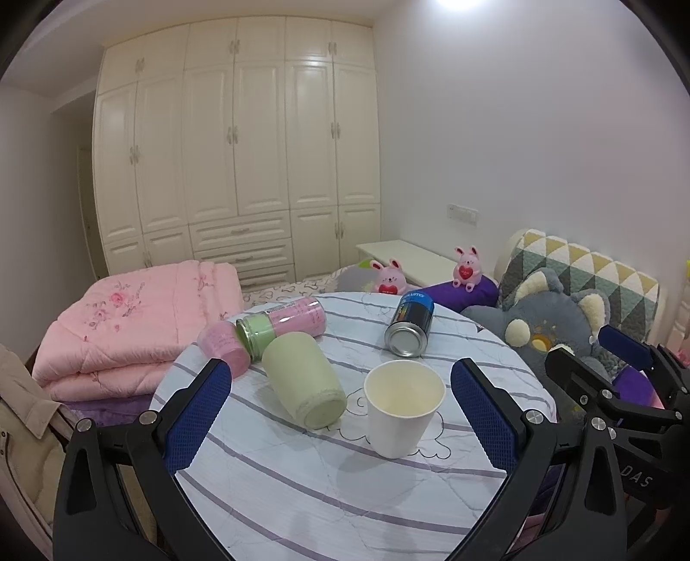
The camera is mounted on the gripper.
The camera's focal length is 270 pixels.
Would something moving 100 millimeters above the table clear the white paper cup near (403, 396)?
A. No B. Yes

B. Yes

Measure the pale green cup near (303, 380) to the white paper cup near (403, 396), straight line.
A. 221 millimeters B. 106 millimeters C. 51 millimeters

B. 106 millimeters

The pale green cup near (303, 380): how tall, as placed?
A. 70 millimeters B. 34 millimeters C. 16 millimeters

A. 70 millimeters

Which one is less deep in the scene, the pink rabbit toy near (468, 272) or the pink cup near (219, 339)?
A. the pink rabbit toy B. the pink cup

B. the pink cup

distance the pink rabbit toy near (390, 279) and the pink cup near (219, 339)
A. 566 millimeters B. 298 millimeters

A. 566 millimeters

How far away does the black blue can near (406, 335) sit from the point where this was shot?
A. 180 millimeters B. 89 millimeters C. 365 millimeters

C. 365 millimeters

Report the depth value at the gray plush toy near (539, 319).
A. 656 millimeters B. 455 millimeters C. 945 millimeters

A. 656 millimeters

